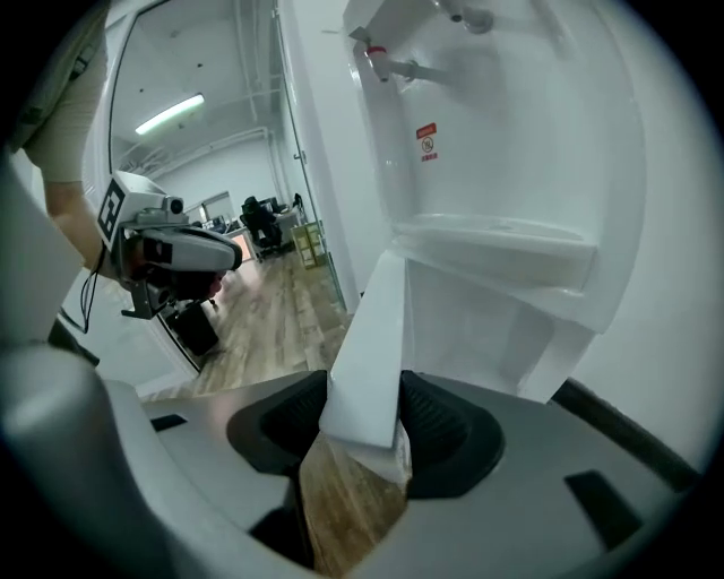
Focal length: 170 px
> Can you tell me whether the point at (285, 223) or the point at (458, 259) is closer to the camera?
Comparing the point at (285, 223) and the point at (458, 259), the smaller distance from the camera belongs to the point at (458, 259).
> depth of the point at (500, 174)
Use millimeters.
Along the camera's viewing axis, the point at (500, 174) is 110 mm out.
> Checking: how far is the point at (257, 169) from my camera right now? Use millimeters.
Along the camera's viewing axis, the point at (257, 169) is 3010 mm out.
